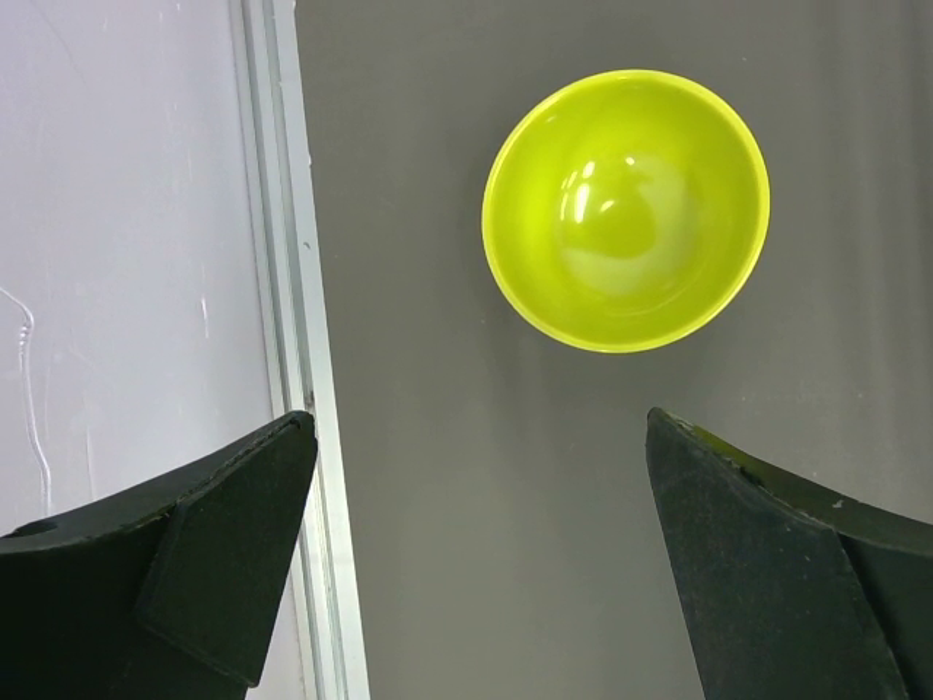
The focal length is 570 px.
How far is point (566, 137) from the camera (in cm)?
24.7
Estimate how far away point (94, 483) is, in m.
0.29
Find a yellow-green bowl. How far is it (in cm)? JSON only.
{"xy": [627, 203], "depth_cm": 25.6}
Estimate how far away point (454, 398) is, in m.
0.31
